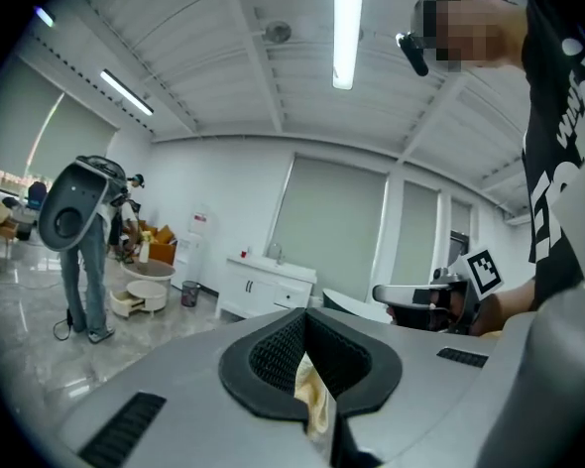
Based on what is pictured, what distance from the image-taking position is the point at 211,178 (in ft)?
7.964

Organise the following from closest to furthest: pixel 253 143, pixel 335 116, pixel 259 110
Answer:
pixel 335 116
pixel 259 110
pixel 253 143

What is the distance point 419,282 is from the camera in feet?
5.893

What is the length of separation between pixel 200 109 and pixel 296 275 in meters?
3.163

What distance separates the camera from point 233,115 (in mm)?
2121

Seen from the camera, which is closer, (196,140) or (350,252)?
(350,252)

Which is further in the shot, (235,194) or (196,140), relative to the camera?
(196,140)

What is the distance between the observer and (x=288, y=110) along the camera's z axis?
1848 millimetres

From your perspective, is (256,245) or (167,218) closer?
(256,245)

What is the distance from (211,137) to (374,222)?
3.452 m

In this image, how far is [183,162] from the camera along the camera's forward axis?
2609mm

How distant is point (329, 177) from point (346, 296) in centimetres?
177.3

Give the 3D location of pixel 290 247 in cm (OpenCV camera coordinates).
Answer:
(-3.6, 19.4, 216.7)

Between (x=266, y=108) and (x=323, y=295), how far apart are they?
2674 millimetres

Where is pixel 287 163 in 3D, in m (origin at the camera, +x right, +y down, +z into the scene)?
(-0.095, -1.127, 2.260)

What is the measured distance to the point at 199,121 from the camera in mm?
2327

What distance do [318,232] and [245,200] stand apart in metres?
1.222

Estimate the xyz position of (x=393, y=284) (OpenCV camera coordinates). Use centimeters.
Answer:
(144.9, 73.1, 185.0)

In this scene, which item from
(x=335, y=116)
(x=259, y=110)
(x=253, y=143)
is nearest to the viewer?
(x=335, y=116)

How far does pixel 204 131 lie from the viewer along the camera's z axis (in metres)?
2.433

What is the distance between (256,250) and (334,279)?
1192 millimetres

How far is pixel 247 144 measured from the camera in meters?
2.427

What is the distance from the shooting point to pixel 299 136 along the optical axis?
2096 millimetres
